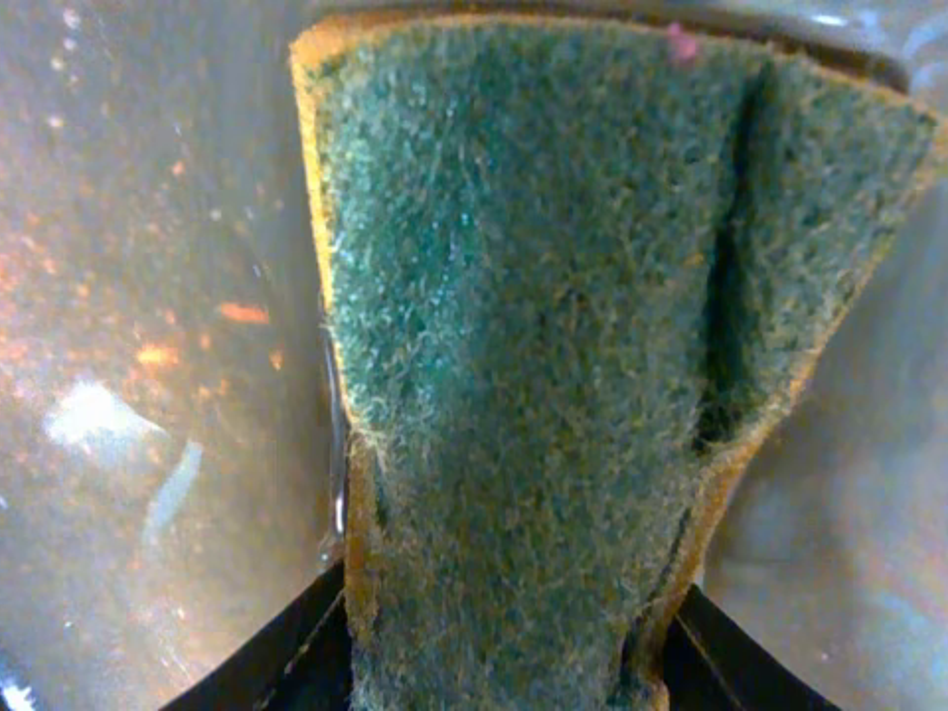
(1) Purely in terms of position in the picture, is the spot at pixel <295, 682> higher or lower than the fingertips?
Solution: lower
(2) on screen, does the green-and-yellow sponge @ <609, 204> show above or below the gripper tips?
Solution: above
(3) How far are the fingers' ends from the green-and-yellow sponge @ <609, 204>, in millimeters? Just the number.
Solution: 62
